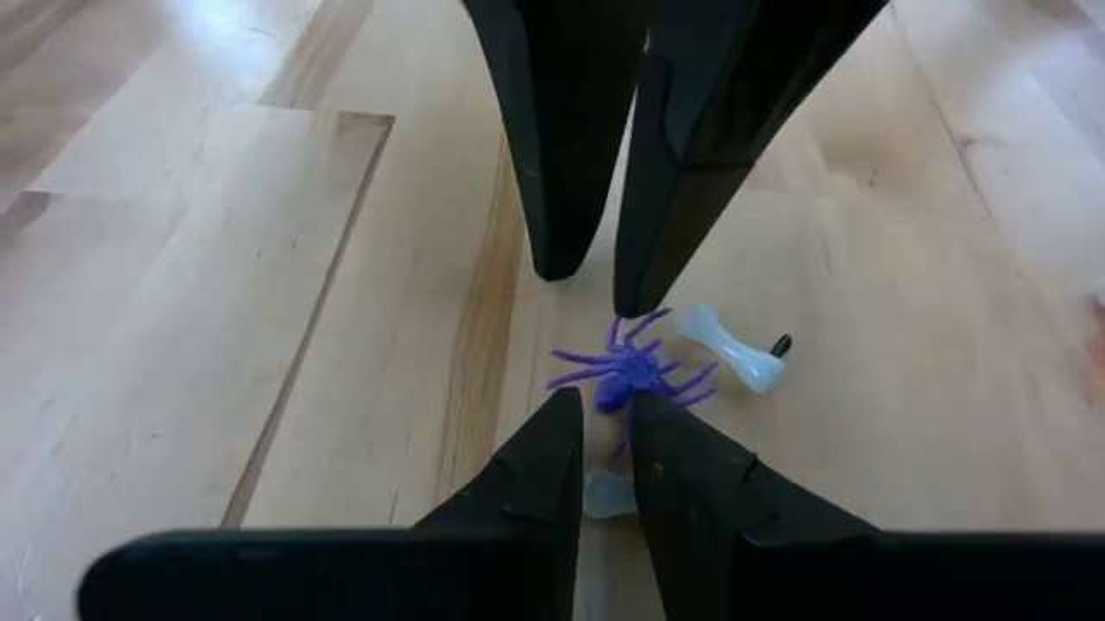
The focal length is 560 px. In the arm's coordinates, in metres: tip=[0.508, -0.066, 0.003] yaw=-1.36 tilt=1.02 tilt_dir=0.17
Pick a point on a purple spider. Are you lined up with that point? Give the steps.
Purple spider: at (631, 370)
Where the gripper would land if lowered vertically: (605, 427)
Offset right in the picture ≈ 0.006 m
Offset up in the picture ≈ 0.012 m
Picture right, in the arm's axes = (cos(yaw), sin(yaw)) = (cos(-1.36), sin(-1.36)) = (0.209, -0.978)
Picture up, in the arm's axes = (-sin(yaw), cos(yaw)) = (0.978, 0.209)
Move = offset right · picture right + offset up · picture up = 0.006 · (0.209, -0.978) + 0.012 · (0.978, 0.209) = (0.013, -0.003) m
Goal = tip + move = (0.508, -0.066) + (0.013, -0.003) = (0.521, -0.069) m
Length of the move = √(0.013² + (-0.003)²) = 0.013 m
Lined up (within 0.02 m)? 0.013 < 0.02, so yes
